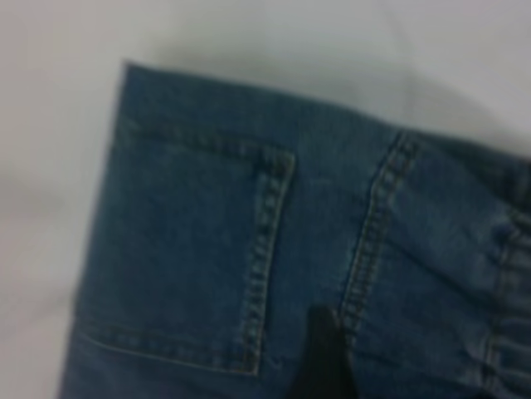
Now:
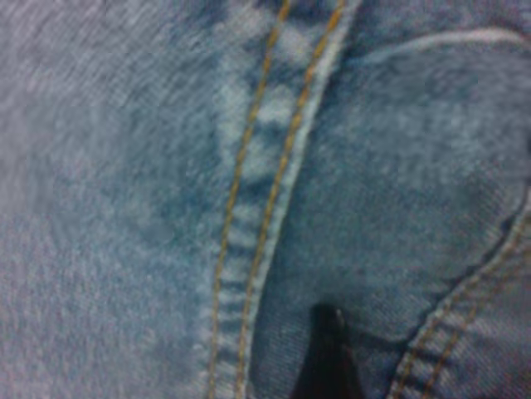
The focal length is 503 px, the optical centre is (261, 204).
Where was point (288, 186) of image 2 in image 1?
[364, 267]
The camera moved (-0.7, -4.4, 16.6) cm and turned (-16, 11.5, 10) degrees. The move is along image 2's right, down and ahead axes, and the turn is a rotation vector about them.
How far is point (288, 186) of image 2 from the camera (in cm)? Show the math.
Same point in image 1: (364, 267)
Lens distortion: small
With the camera's turn undone = (364, 267) rotated by (16, -11.5, -10) degrees = (259, 116)
Parallax in y = 116 - 186 = -70 px
Pixels from centre = 116 - 204 = -88 px
Depth = (focal length * move down - pixels from centre * move ahead) / parallax = (503 * (-4.4) - (-88) * 16.6) / (-70) = (-2213.2 - (-1460.8)) / (-70) = -752.4 / (-70) = 10.7 cm
